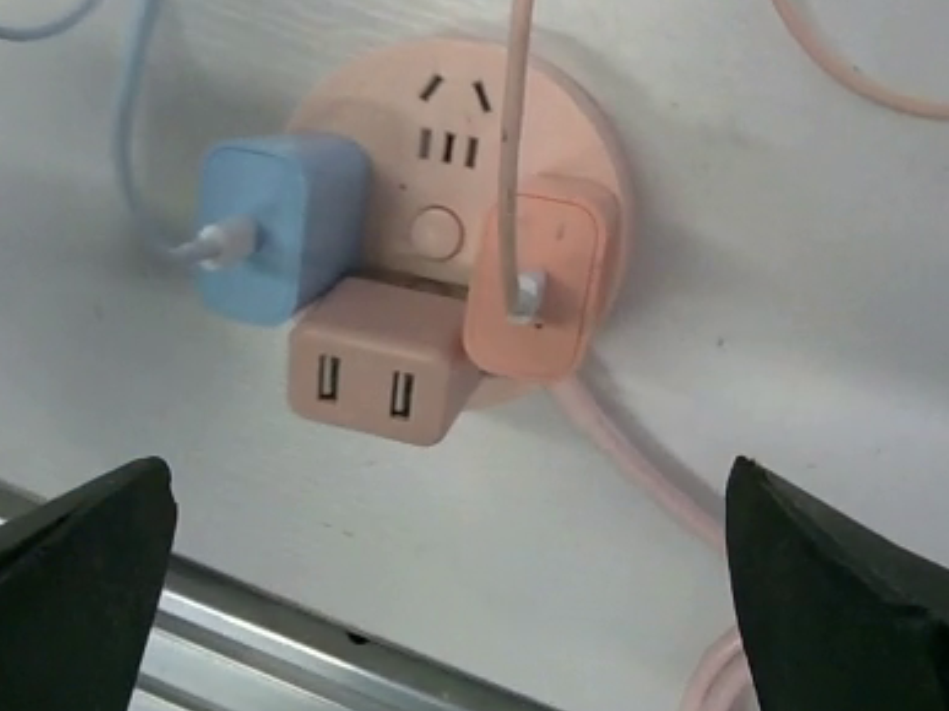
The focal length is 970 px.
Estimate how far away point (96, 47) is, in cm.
29.6
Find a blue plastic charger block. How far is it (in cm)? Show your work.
Location: (302, 185)
Edge pixels: (283, 136), (283, 322)
Apparent size = 322 - 136 = 186 px
Physical size ~ 4.3 cm
Distance from the camera = focal length * physical size / apparent size = 970 * 4.3 / 186 = 22.4 cm
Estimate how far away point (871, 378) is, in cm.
26.9
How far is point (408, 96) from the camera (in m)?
0.25
